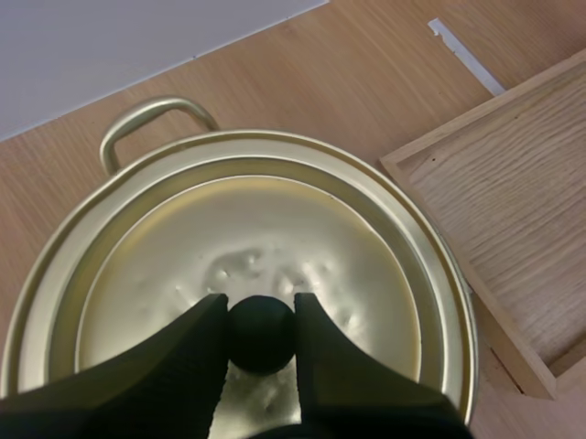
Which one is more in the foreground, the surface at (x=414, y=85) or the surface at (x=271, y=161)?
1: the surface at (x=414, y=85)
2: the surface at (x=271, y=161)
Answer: 2
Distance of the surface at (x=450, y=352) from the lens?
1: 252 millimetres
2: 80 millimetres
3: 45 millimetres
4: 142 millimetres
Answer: 4
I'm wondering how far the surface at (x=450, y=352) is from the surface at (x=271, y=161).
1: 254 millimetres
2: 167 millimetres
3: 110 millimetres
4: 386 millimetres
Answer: 3
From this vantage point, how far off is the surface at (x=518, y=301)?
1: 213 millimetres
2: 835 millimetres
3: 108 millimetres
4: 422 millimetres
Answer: 1
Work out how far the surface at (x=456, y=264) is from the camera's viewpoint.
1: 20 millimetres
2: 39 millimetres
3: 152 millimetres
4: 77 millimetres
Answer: 3
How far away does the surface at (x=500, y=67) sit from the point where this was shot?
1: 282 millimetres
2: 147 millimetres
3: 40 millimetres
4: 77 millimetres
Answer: 1
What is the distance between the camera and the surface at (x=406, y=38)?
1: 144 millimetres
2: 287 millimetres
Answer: 2
